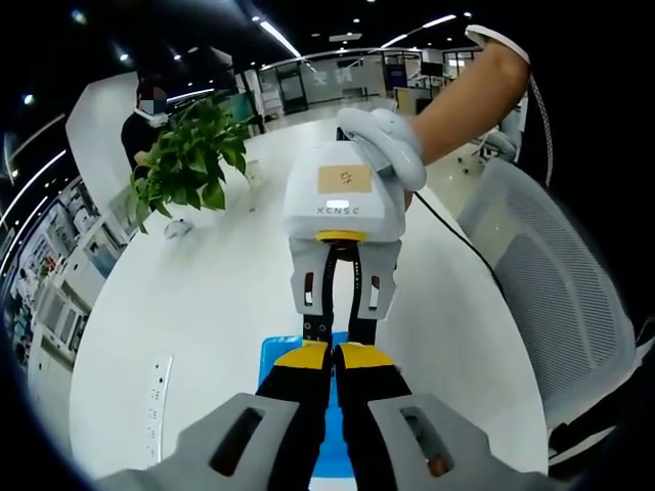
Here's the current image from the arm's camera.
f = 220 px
3D distance between the point at (436, 129) and the point at (156, 253) = 0.78 m
depth to the point at (148, 275) = 0.45 m
lens-to-point at (290, 268) distance = 0.39 m
3D dist the point at (339, 101) to the point at (348, 176) = 6.53 m
viewer distance to the point at (387, 406) = 0.05 m
the point at (148, 275) → the point at (290, 268) length = 0.46 m
estimated depth of the point at (156, 253) = 0.53 m
estimated depth of the point at (339, 101) = 5.18 m
